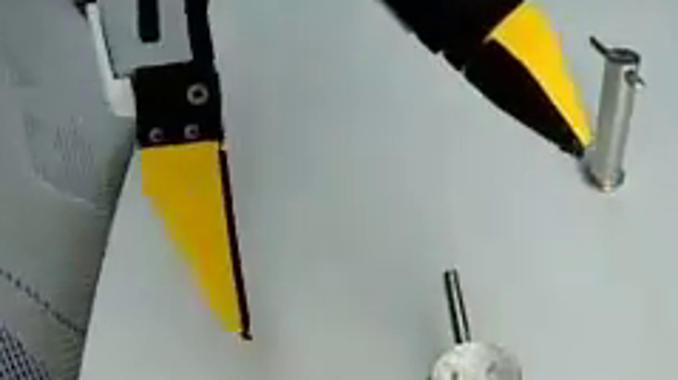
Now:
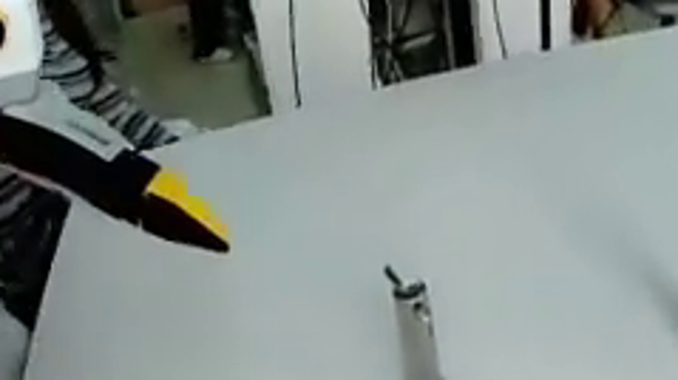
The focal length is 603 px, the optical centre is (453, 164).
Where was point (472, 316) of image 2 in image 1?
[643, 121]
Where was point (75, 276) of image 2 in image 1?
hidden
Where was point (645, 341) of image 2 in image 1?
out of view
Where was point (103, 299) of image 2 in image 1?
[239, 67]
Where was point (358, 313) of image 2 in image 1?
hidden
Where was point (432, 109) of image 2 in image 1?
out of view
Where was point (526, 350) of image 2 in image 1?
out of view
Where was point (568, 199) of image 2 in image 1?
out of view
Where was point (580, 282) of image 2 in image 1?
out of view
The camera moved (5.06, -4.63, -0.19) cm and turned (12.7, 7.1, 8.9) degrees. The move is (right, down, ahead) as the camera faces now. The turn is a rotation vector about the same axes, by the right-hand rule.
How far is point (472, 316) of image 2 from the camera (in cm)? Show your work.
In image 1: (643, 121)
Lens distortion: too large to triangulate
Depth ≈ 30.6 cm
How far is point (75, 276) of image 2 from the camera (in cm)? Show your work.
In image 1: hidden, so can't triangulate
Depth ≈ 36.0 cm
